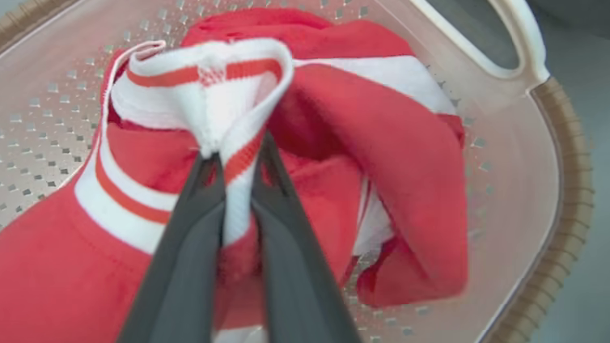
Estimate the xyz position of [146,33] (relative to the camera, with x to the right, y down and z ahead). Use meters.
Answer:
(-0.088, -0.077, 0.206)

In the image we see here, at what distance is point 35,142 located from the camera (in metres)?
0.20

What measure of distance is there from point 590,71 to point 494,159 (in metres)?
0.23

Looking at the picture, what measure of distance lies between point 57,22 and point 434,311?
0.24 meters

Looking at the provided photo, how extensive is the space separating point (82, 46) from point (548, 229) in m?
0.25

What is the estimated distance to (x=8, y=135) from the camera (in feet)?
0.59

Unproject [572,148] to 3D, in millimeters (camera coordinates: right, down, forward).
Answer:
(124, -12, 210)

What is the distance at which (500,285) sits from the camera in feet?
0.72

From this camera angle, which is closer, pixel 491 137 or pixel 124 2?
pixel 124 2

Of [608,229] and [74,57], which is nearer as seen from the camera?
[74,57]

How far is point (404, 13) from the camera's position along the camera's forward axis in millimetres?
235

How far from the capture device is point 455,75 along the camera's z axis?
242mm

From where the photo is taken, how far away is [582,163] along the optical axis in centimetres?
20.7

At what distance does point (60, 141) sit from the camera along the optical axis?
0.21 m

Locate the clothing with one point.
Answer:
(33, 299)

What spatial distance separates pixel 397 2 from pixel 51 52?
0.625ft

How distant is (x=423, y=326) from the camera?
0.757 feet

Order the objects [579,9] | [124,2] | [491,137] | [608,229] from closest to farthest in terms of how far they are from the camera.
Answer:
1. [124,2]
2. [491,137]
3. [579,9]
4. [608,229]
